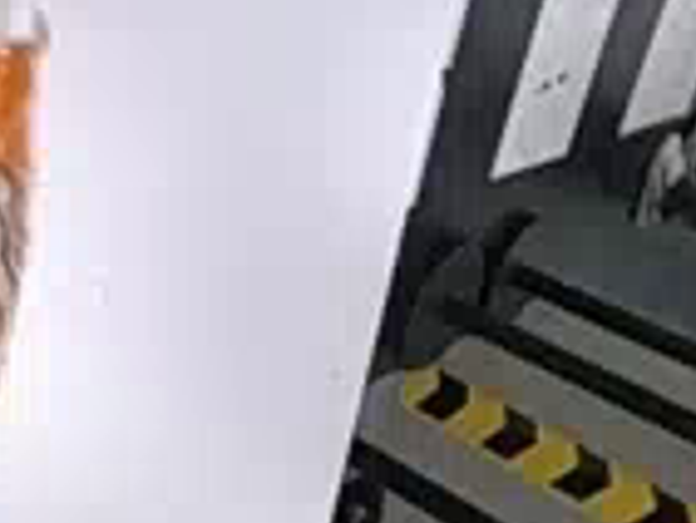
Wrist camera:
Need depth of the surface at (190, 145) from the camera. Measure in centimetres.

I'd say 41.3 centimetres.

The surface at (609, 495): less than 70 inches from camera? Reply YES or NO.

NO.

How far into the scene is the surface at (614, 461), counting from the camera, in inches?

About 97.3 inches.

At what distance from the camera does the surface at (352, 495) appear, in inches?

Looks like 100.7 inches.

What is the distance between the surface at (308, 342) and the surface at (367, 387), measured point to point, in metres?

I get 1.937 metres.

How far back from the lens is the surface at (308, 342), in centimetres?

That's 55.1 centimetres.

